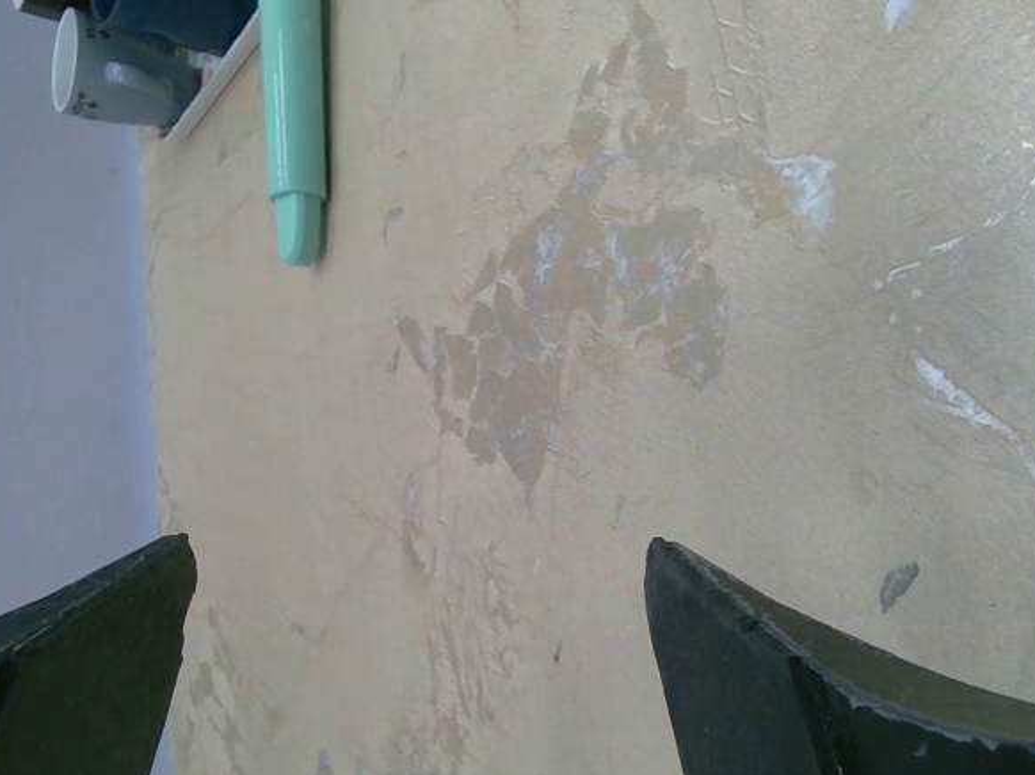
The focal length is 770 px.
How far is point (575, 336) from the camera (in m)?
0.281
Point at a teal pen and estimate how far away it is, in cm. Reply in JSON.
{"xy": [288, 111], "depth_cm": 40.5}
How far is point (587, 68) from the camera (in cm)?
27.9
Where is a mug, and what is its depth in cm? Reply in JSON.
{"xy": [120, 80], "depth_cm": 51.8}
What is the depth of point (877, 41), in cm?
20.1
